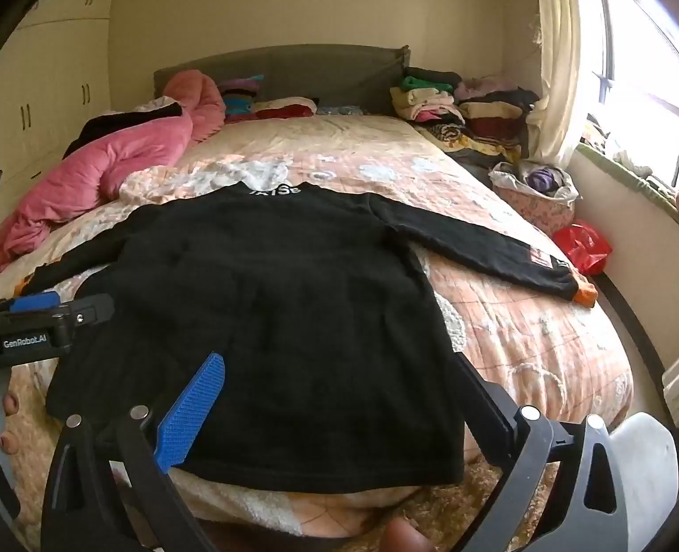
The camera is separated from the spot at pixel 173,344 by 20.8 cm.
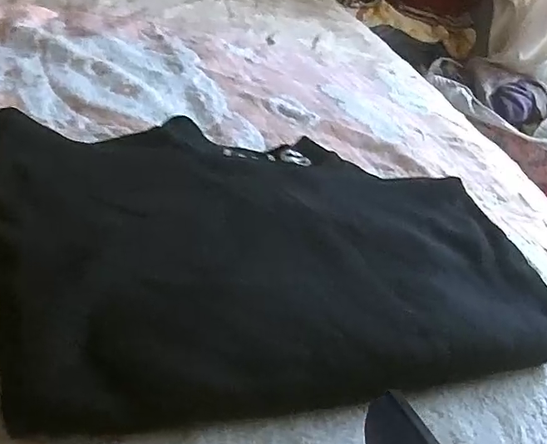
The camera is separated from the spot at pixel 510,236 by 53.2 cm.
